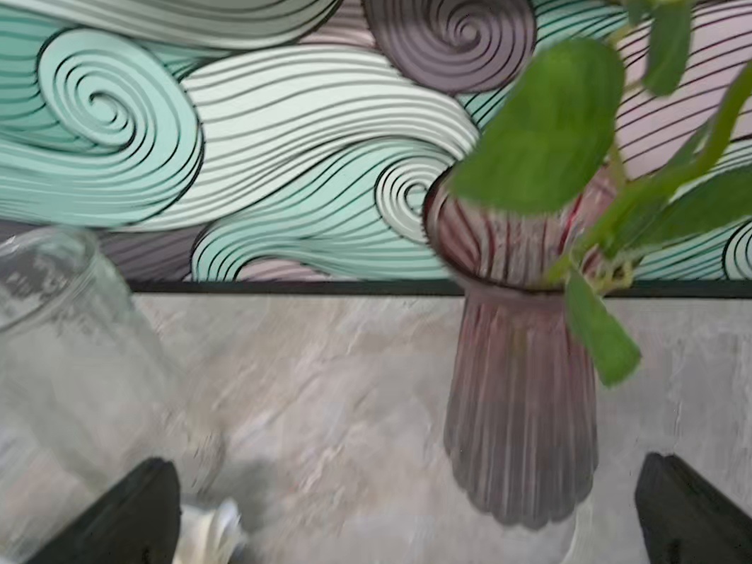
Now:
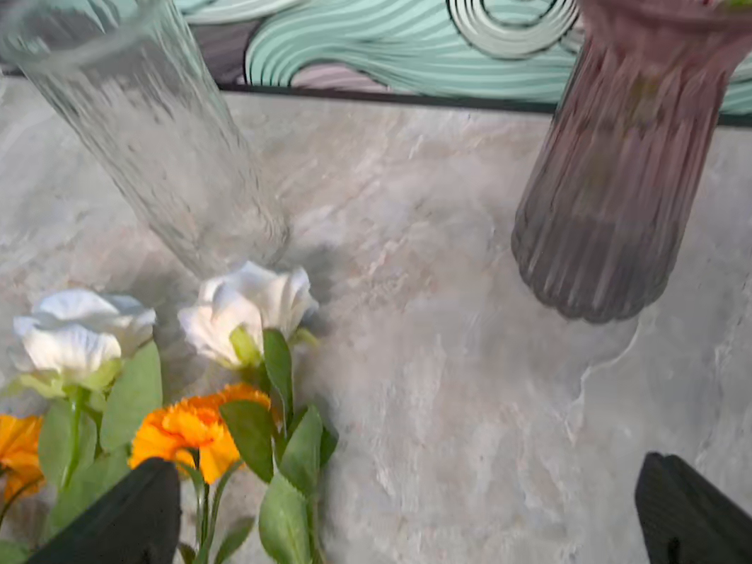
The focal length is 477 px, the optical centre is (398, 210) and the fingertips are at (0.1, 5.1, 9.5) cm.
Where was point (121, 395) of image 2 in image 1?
out of view
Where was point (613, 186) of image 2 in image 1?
[518, 404]
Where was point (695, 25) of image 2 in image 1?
[540, 291]
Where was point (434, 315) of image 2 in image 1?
[372, 535]
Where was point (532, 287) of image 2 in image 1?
[467, 493]
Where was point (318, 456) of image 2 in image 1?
out of view
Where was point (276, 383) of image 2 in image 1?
out of view
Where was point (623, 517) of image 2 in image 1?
out of view
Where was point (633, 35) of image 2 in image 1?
[498, 295]
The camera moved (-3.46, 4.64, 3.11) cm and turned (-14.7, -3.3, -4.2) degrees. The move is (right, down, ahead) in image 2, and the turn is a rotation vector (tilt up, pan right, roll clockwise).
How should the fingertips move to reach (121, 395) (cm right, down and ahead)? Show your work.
In image 1: out of view, so can't triangulate
Estimated depth ≈ 29.1 cm
Right of the camera ≈ -17.0 cm
Down from the camera ≈ 10.6 cm
From the fingertips = (right, down, depth) − fingertips = (-17.0, 10.6, 29.1) − (0.1, 5.1, 9.5) = (-17.1, 5.5, 19.6) cm
Between the fingers? no
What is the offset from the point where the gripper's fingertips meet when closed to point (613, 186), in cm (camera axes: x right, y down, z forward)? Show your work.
In image 1: (518, 404)
Lens distortion: small, but non-square pixels can throw off triangulation
Estimated depth ≈ 24.9 cm
Right of the camera = (x − centre x) × depth / focal length = (613 − 398) × 24.9 / 477 = 11.2 cm
Down from the camera = (y − centre y) × depth / focal length = (186 − 210) × 24.9 / 477 = -1.3 cm
From the fingertips = (right, down, depth) − fingertips = (11.2, -1.3, 24.9) − (0.1, 5.1, 9.5) = (11.1, -6.4, 15.4) cm
Between the fingers? no
